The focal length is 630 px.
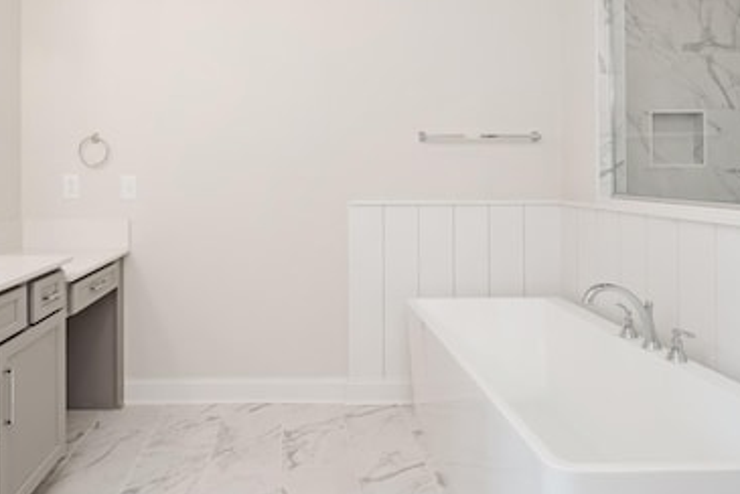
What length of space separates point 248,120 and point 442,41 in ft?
3.45

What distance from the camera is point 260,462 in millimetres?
2565

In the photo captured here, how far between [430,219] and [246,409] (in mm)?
1300

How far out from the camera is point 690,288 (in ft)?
7.27

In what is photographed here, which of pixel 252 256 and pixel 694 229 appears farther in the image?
pixel 252 256

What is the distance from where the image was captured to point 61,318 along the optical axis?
7.32ft

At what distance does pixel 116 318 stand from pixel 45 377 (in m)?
0.91

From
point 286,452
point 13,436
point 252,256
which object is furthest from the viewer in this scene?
point 252,256

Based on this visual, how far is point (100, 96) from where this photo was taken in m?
2.94

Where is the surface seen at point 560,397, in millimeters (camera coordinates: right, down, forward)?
(762, 603, 2717)

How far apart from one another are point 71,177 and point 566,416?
97.0 inches

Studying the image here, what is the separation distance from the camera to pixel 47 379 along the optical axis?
2128 millimetres

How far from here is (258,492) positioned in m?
2.33

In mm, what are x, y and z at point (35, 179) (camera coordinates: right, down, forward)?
(-1655, -335, 2954)

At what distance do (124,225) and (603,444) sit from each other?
227cm

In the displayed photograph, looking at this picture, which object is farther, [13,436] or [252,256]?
[252,256]

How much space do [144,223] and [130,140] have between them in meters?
0.42

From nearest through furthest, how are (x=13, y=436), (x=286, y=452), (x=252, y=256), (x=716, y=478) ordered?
(x=716, y=478), (x=13, y=436), (x=286, y=452), (x=252, y=256)

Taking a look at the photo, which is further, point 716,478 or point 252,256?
point 252,256

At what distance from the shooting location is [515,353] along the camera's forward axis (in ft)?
9.64

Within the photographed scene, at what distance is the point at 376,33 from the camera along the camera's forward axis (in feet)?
10.1

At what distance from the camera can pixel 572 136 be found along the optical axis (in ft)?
10.4

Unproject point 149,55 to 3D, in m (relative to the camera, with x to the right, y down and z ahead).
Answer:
(-1.09, -0.95, 2.95)
